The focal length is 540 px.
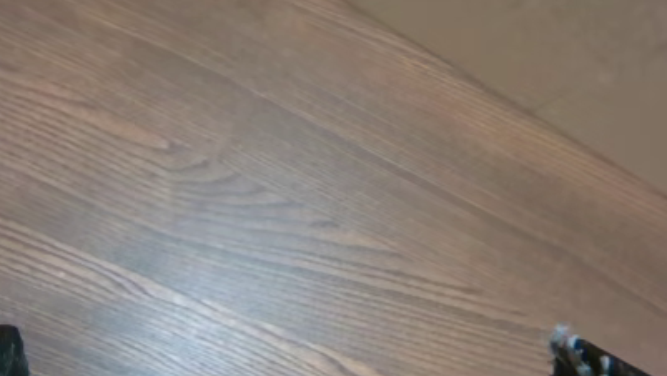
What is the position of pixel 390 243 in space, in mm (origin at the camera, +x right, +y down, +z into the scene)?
(59, 58, 580)

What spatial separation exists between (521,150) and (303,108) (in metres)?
0.301

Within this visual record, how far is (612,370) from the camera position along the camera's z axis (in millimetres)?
83

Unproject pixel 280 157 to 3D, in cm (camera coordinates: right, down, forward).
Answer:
(-5.5, -3.2, 54.6)

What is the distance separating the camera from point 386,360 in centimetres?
54.6

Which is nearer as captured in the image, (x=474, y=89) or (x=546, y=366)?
(x=546, y=366)

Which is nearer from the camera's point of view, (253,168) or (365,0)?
(253,168)

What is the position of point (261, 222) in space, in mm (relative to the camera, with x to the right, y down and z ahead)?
(-70, 32, 521)

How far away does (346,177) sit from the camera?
1.886 feet

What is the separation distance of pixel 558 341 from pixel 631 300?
145 mm

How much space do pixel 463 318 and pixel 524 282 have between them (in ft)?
0.337

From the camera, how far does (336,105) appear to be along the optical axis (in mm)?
591

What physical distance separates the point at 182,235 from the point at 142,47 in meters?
0.187

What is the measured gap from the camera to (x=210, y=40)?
54.1 centimetres

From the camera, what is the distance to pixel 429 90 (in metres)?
0.657

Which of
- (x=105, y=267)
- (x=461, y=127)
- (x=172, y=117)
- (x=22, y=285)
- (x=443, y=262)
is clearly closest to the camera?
(x=22, y=285)

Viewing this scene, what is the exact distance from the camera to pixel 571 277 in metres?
0.687

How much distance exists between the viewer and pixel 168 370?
0.452m

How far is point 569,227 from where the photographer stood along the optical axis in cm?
70.7

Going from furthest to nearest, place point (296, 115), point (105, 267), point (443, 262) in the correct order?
point (443, 262) → point (296, 115) → point (105, 267)

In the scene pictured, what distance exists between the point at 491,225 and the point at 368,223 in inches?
6.55

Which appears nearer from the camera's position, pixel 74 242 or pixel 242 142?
pixel 74 242

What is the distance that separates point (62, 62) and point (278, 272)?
0.910 ft
